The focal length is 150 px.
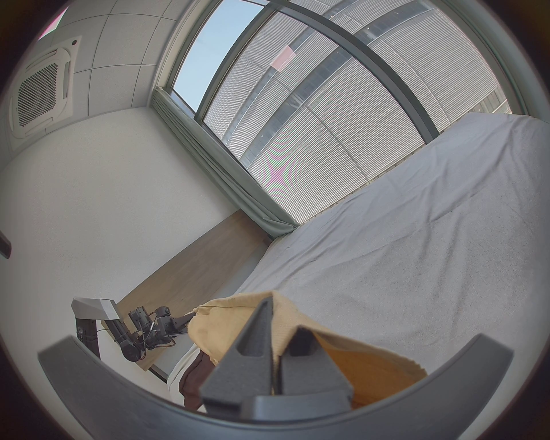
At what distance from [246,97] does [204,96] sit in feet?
1.76

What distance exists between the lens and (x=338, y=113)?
886 millimetres

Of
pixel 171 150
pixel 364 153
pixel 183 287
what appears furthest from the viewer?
pixel 171 150

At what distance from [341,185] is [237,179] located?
0.90 metres

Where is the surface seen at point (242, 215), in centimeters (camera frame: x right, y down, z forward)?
(-32.0, -4.6, 146.3)

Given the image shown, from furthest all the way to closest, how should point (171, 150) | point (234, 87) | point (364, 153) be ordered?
point (171, 150) > point (234, 87) > point (364, 153)

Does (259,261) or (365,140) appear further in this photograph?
(259,261)

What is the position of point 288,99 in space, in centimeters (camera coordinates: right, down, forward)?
(10.7, -95.4, 97.5)

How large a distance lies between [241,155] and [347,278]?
4.468ft

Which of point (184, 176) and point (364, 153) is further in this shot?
point (184, 176)

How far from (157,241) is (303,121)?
1419 mm

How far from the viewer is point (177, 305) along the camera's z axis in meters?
0.75

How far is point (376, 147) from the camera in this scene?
0.88 meters

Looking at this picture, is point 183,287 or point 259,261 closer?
point 183,287

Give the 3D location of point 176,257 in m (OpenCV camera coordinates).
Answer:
(-0.688, 0.261, 0.911)

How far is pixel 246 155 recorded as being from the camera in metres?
1.34

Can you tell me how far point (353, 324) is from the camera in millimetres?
263

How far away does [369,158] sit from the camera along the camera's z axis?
0.94 meters

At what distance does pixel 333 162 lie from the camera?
1062 mm

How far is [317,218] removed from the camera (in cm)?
112.0

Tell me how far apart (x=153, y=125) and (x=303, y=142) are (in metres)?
1.83

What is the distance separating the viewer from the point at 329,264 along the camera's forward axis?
53.1cm

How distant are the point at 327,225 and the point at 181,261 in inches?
39.66
